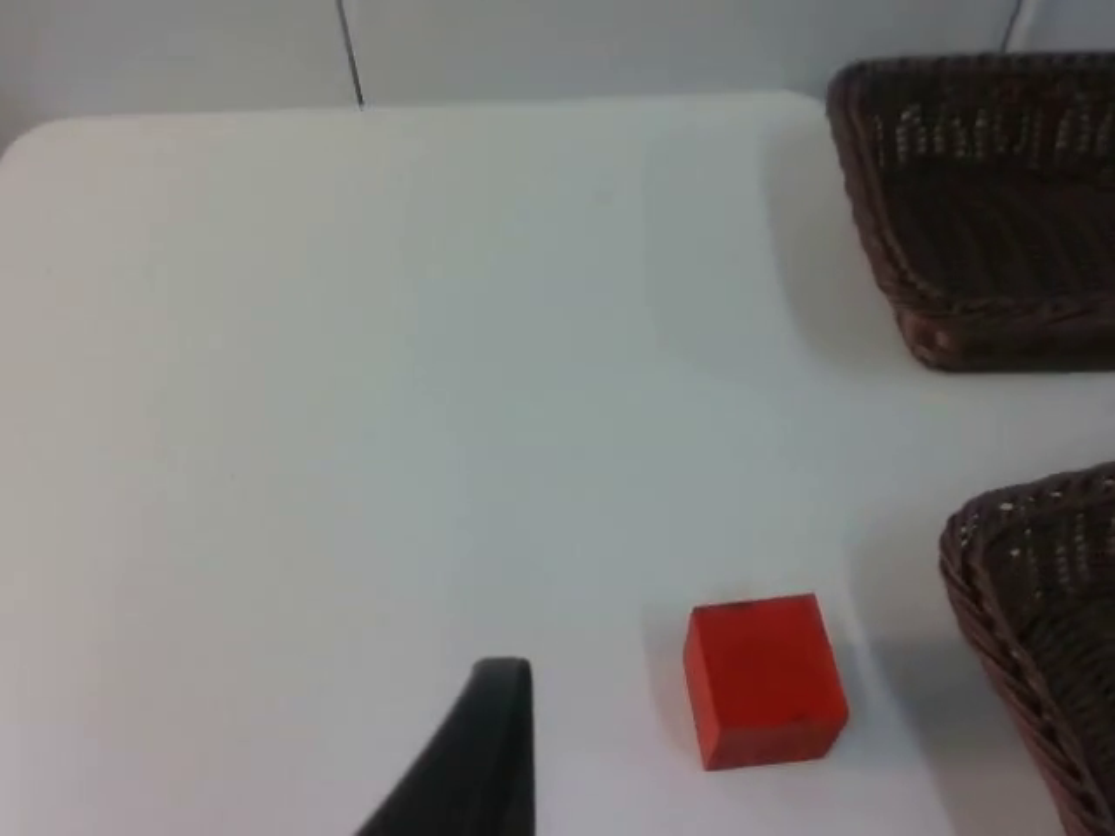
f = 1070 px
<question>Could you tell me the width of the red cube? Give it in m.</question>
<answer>0.059</answer>
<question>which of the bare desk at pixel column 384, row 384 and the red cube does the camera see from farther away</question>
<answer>bare desk</answer>
